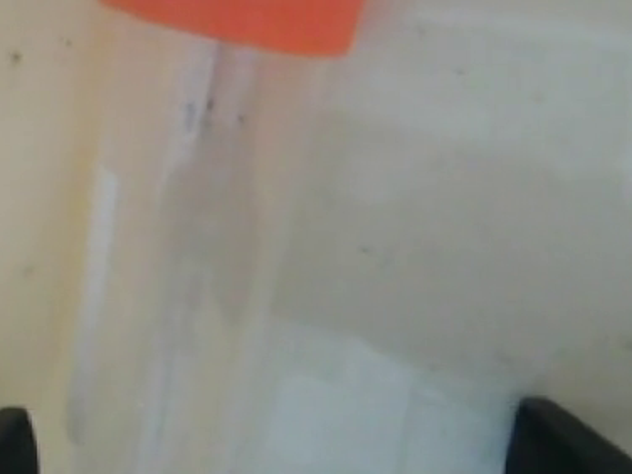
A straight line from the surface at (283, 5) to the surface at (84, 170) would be 3.9 cm long.
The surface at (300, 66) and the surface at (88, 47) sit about 3.1 cm from each other.
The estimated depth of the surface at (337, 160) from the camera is 12.3 cm.
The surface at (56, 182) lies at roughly 11.0 cm from the camera.
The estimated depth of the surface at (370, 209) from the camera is 12.4 cm.
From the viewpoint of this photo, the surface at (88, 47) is 10.6 cm away.
